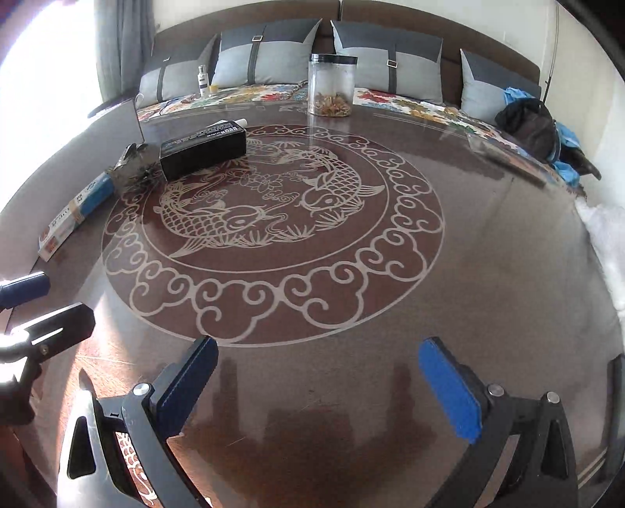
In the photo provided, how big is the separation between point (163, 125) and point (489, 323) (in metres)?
0.644

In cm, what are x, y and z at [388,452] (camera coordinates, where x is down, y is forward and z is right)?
(9.1, 8.9, 3.5)

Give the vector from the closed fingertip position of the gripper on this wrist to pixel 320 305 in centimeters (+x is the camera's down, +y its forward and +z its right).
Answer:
(-1.4, 1.2, 0.1)

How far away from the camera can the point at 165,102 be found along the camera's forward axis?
93.5 cm

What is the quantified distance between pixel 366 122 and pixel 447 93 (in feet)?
3.438

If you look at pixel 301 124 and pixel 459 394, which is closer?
pixel 459 394

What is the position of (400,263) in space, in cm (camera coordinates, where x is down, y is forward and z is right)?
(-0.3, 16.2, 5.9)

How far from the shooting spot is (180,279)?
148mm

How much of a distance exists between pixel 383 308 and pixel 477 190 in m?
0.220

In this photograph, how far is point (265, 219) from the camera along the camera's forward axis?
0.609ft

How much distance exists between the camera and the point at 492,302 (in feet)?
0.469

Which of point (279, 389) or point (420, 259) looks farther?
point (420, 259)

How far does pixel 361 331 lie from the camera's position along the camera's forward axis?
131 millimetres

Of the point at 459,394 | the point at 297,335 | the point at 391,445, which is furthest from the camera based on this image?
the point at 297,335

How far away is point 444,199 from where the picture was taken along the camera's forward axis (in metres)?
0.216

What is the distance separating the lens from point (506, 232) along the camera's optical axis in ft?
0.634

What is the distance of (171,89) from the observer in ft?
3.010

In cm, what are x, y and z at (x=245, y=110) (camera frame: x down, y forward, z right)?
(-32.5, 40.1, -14.7)

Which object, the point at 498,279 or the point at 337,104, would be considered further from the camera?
the point at 337,104

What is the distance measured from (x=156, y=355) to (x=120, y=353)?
32mm

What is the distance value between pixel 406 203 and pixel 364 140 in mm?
147

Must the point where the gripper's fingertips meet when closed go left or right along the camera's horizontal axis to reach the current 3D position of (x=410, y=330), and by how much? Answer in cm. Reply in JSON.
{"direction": "right", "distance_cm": 5.5}

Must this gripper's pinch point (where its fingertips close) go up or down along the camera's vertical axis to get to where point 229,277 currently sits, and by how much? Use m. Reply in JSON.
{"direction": "up", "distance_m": 0.030}

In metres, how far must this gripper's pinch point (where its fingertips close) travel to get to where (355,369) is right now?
0.028

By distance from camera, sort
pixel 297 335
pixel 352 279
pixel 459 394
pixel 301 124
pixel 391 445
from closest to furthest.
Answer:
pixel 459 394 < pixel 391 445 < pixel 297 335 < pixel 352 279 < pixel 301 124

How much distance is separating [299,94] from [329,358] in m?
0.922

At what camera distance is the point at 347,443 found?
93mm
